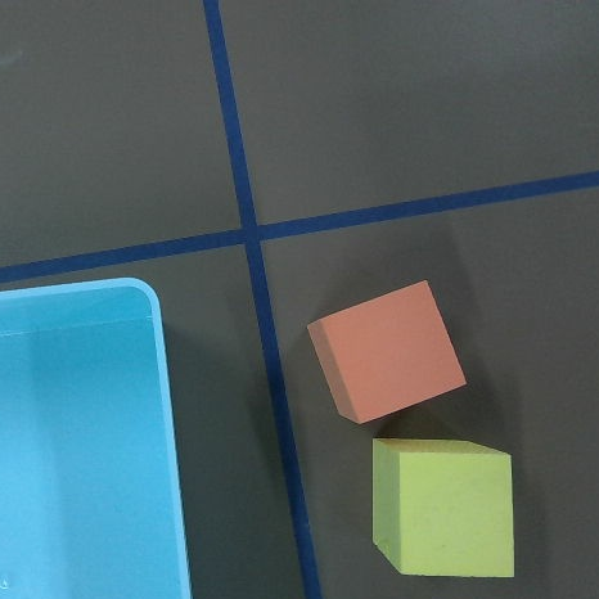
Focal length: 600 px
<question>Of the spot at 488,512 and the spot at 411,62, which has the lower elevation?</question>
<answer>spot at 411,62</answer>
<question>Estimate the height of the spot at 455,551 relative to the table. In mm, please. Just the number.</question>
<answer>58</answer>
